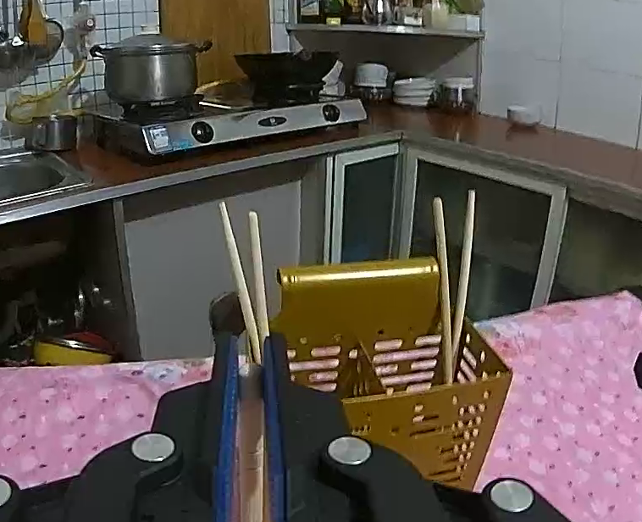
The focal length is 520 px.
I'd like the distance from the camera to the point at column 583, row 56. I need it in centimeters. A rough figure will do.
157
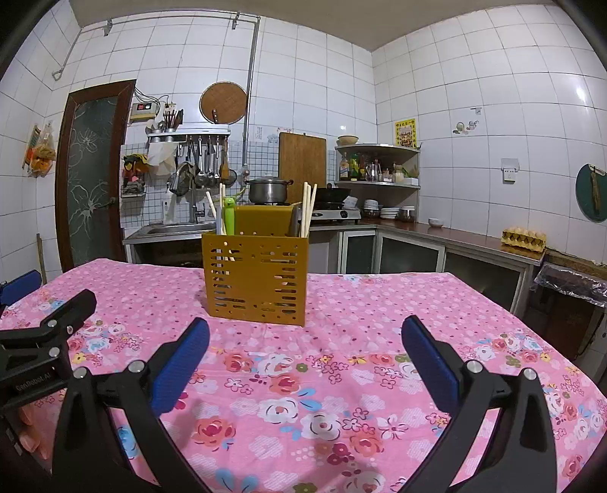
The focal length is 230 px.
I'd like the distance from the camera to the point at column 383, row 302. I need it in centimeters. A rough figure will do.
41
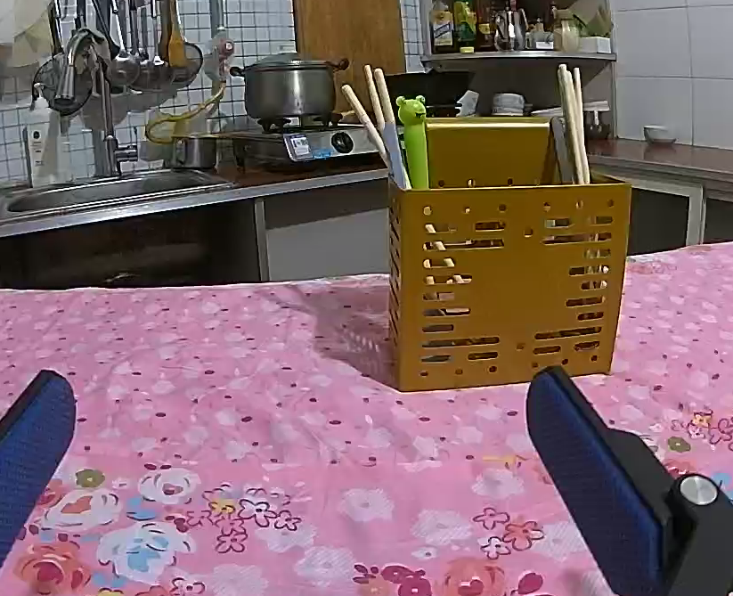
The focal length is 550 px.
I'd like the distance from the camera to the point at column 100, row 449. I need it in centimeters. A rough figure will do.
27
